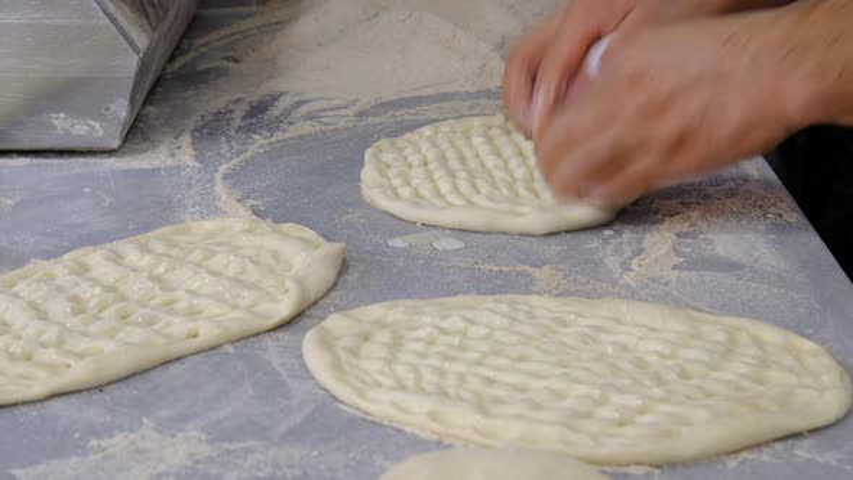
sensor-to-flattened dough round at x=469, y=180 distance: 1.25 m
